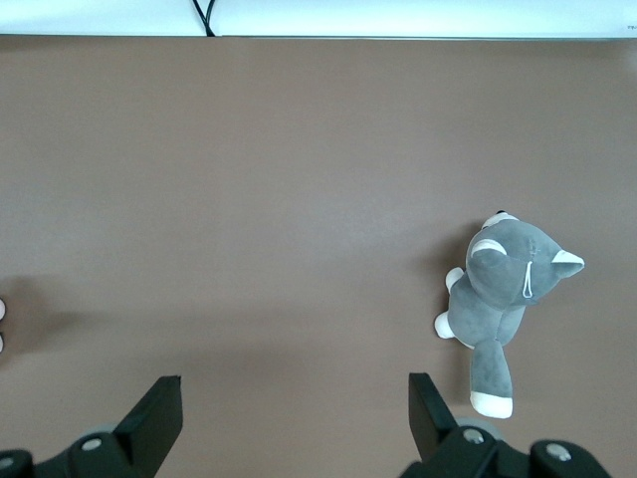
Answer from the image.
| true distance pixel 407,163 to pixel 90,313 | 21.8 in. |
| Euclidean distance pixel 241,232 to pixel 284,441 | 13.1 in. |
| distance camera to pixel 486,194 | 24.5 in. |
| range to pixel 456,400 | 23.9 in. |
